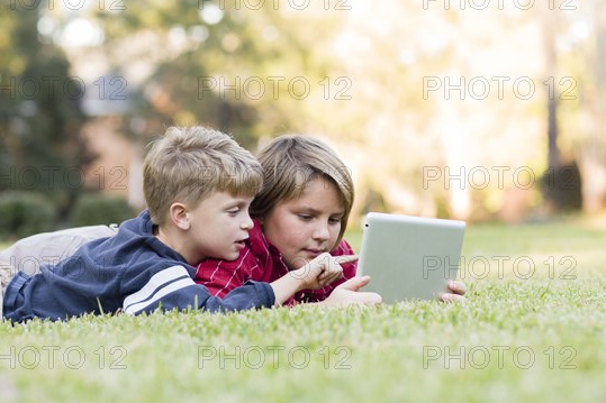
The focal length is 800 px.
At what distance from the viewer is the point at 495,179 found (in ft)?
96.9

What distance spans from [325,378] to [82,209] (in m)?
18.4

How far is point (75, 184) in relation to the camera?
103 feet

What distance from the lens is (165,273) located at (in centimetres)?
388

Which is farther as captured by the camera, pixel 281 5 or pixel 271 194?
pixel 281 5

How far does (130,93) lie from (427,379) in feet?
102

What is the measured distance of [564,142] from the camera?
37.4 meters

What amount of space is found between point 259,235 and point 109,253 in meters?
0.83

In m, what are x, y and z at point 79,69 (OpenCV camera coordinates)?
(-10.82, -6.41, 38.63)

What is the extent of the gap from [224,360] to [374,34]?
25.4m

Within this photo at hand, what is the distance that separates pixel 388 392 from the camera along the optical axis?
2.13m

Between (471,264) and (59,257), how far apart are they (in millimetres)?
4487

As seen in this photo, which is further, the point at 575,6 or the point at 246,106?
the point at 246,106

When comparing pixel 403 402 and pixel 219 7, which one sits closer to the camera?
pixel 403 402

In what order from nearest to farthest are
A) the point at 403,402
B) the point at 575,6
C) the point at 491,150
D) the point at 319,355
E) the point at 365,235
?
1. the point at 403,402
2. the point at 319,355
3. the point at 365,235
4. the point at 575,6
5. the point at 491,150

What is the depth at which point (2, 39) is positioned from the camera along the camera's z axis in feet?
71.6

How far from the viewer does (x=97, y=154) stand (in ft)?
111

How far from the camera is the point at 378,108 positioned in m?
28.5

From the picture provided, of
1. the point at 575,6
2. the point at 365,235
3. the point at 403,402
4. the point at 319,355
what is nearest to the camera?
the point at 403,402

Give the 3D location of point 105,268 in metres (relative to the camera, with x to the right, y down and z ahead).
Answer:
(-1.02, 0.35, 4.09)

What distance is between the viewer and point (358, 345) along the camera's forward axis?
274 cm

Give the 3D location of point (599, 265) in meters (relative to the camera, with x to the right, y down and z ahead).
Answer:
(2.81, 0.61, 7.50)

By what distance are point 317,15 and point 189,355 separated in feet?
90.4
